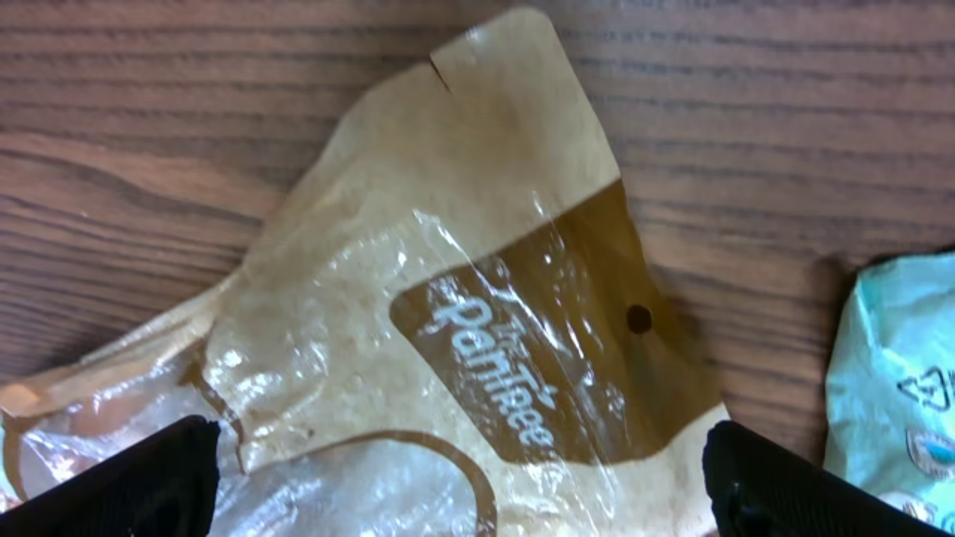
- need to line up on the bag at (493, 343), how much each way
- right: 0.2 inches, up: 0.1 inches
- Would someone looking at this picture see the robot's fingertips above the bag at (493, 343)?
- no
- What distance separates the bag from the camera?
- 4.8 inches
